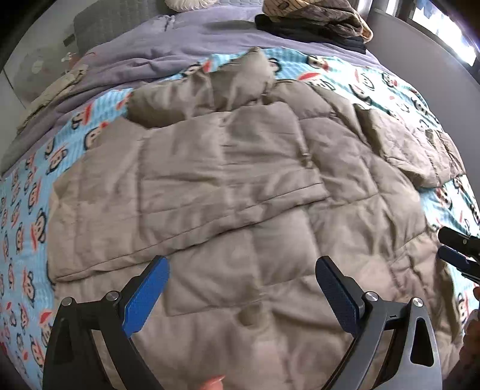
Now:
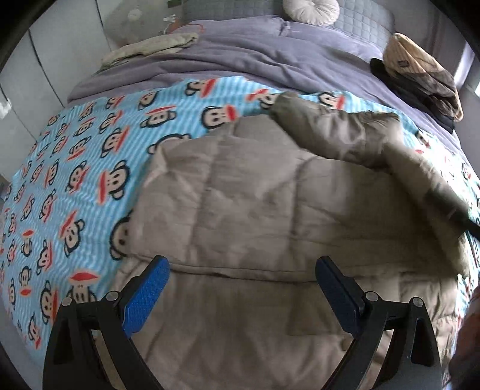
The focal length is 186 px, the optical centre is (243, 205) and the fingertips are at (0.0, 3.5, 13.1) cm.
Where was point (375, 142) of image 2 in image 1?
[227, 83]
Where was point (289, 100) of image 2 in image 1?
[135, 92]
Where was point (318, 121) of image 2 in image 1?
[155, 96]
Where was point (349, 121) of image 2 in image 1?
[192, 78]
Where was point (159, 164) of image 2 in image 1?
[54, 200]
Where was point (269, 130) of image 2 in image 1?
[121, 128]
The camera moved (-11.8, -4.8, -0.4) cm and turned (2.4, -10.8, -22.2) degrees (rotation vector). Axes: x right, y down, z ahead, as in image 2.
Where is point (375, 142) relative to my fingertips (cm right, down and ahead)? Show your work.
Same point in image 1: (227, 83)
Lens distortion: too large to triangulate
Depth ≈ 21.0 cm
Right of the camera ≈ 19.3 cm
Down from the camera ≈ -9.2 cm
From the fingertips = (right, down, depth) − fingertips = (19.3, -9.2, 21.0) − (0.0, 3.5, 13.1) = (19.3, -12.7, 7.9) cm
Between the fingers? no
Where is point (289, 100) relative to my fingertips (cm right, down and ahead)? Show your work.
Same point in image 1: (135, 92)
Lens distortion: too large to triangulate
Depth ≈ 24.0 cm
Right of the camera ≈ 6.9 cm
Down from the camera ≈ -15.6 cm
From the fingertips = (right, down, depth) − fingertips = (6.9, -15.6, 24.0) − (0.0, 3.5, 13.1) = (6.9, -19.1, 10.9) cm
Between the fingers? no
